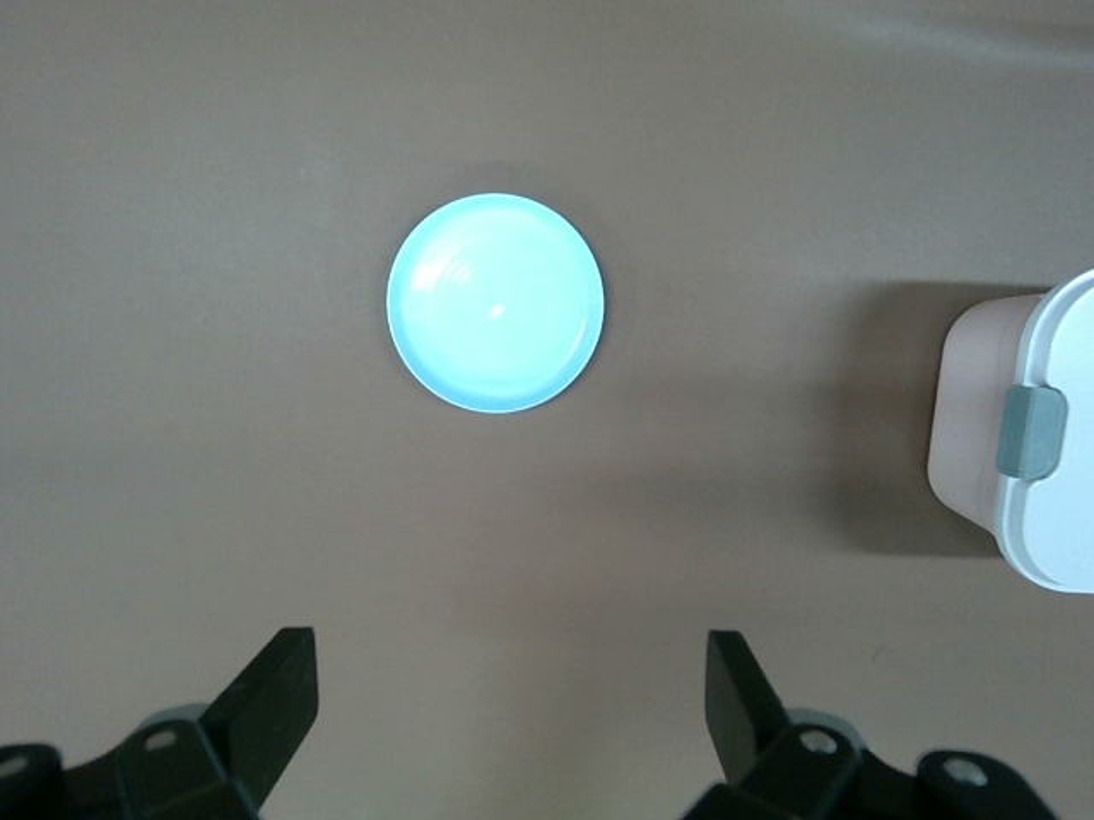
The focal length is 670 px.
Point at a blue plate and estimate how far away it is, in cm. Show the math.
Pixel: (496, 289)
Edge pixels: (494, 193), (494, 412)
Span in the image = 412 − 193 = 219 px
Actual span ≈ 18.7 cm
Depth = focal length × actual span ÷ span in the image = 670 × 18.7 ÷ 219 = 57.2 cm
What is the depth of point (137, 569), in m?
0.616
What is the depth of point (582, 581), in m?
0.631
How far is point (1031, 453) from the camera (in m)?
0.461
